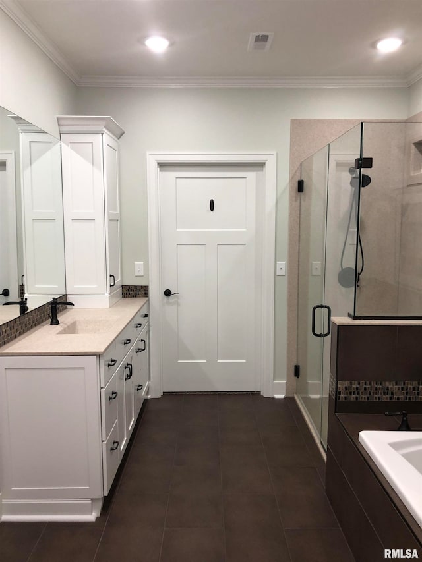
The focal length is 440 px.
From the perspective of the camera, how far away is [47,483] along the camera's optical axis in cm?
227

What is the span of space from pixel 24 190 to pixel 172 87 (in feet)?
5.42

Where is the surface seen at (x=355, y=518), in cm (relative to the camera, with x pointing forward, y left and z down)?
(197, -65, 106)

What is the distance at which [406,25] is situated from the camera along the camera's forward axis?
8.67 ft

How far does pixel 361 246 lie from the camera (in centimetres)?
241

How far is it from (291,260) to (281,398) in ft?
3.97

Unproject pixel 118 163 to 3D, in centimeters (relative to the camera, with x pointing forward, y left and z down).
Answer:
(366, 77, -98)

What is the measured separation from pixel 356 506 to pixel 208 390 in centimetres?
215

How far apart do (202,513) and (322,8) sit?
2.81 m

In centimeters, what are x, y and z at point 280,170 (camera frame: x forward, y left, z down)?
(370, -58, -92)

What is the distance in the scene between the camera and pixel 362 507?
1.88 meters

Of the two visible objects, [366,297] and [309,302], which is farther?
[309,302]

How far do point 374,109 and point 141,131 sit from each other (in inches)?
76.1

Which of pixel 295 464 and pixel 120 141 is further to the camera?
pixel 120 141

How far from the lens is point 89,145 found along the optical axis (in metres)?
3.25

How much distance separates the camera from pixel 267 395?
390 cm

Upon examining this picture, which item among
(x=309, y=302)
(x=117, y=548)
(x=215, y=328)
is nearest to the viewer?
(x=117, y=548)

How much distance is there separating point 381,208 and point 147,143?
81.0 inches

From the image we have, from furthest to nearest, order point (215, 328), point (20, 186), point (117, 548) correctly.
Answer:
point (215, 328)
point (20, 186)
point (117, 548)

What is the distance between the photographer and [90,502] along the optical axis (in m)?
2.29

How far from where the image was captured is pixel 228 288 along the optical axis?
3912 mm

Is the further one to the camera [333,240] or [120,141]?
[120,141]

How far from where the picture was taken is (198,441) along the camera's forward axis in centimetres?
312
